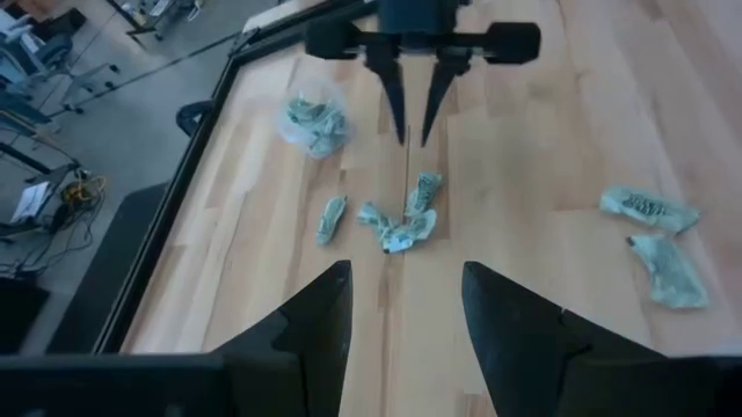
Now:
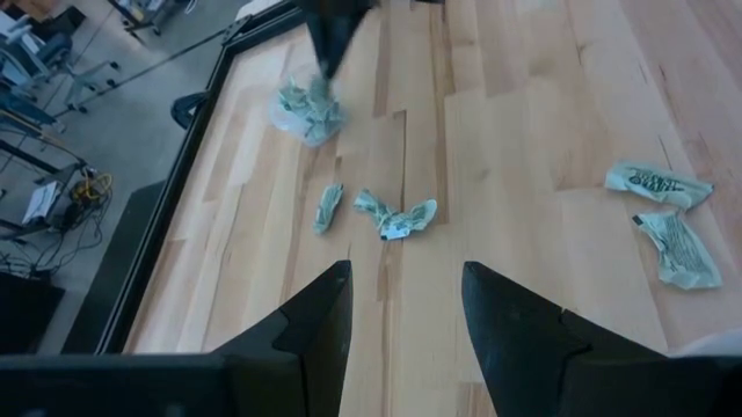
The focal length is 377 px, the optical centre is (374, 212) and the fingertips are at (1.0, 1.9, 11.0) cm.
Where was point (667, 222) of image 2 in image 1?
[657, 245]
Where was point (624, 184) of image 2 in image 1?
[617, 207]
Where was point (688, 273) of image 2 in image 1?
[677, 294]
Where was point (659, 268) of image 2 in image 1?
[650, 287]
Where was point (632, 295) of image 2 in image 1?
[624, 313]
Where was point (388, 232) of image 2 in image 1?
[391, 245]
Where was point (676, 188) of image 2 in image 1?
[666, 213]
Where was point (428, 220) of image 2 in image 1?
[429, 229]
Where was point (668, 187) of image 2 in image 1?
[658, 211]
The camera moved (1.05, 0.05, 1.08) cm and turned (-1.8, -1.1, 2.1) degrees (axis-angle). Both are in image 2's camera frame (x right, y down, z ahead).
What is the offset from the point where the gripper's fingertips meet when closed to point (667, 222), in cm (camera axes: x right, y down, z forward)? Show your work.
Match in image 1: (657, 245)
Lens distortion: small
Corrected for the turn = (657, 245) rotated by (1.8, 1.1, -2.1) degrees = (669, 223)
Disparity in x = 669 - 667 = 2 px, too small to triangulate
Depth ~ 24.3 cm
Right of the camera ~ 19.1 cm
Down from the camera ~ 0.7 cm
From the fingertips = (right, down, depth) - fingertips = (19.1, 0.7, 24.3) - (1.0, 1.9, 11.0) = (18.1, -1.2, 13.3) cm
If I closed now, would that point be between the fingertips? no
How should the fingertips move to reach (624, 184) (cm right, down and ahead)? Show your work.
Match in image 1: (617, 207)
Lens distortion: small
Corrected for the turn = (617, 207) rotated by (1.8, 1.1, -2.1) degrees = (627, 186)
Disparity in x = 627 - 624 = 3 px, too small to triangulate
Depth ~ 26.8 cm
Right of the camera ~ 18.0 cm
Down from the camera ~ -2.0 cm
From the fingertips = (right, down, depth) - fingertips = (18.0, -2.0, 26.8) - (1.0, 1.9, 11.0) = (17.0, -3.9, 15.8) cm
If I closed now, would that point be between the fingertips? no
